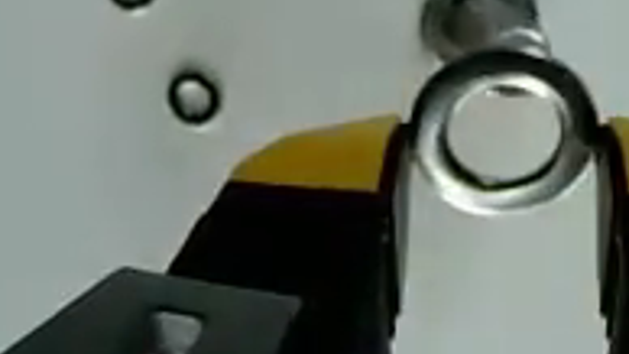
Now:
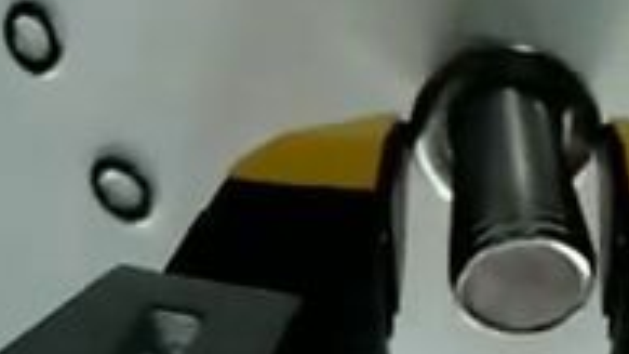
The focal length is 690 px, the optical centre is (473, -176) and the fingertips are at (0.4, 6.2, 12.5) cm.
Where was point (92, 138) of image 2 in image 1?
[174, 58]
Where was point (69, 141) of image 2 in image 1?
[153, 64]
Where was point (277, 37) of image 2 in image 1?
out of view
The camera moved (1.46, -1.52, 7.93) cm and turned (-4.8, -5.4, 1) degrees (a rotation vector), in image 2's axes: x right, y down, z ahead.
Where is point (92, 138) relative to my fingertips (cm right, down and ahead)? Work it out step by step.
In image 1: (174, 58)
Lens distortion: too large to triangulate
Depth by eye ~ 13.7 cm
Right of the camera ~ -9.3 cm
Down from the camera ~ 7.6 cm
From the fingertips = (right, down, depth) - fingertips = (-9.3, 7.6, 13.7) - (0.4, 6.2, 12.5) = (-9.7, 1.4, 1.2) cm
Between the fingers? no
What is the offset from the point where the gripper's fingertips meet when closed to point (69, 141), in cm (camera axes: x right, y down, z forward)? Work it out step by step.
In image 1: (153, 64)
Lens distortion: too large to triangulate
Depth by eye ~ 13.6 cm
Right of the camera ~ -10.0 cm
Down from the camera ~ 7.8 cm
From the fingertips = (right, down, depth) - fingertips = (-10.0, 7.8, 13.6) - (0.4, 6.2, 12.5) = (-10.4, 1.6, 1.1) cm
Between the fingers? no
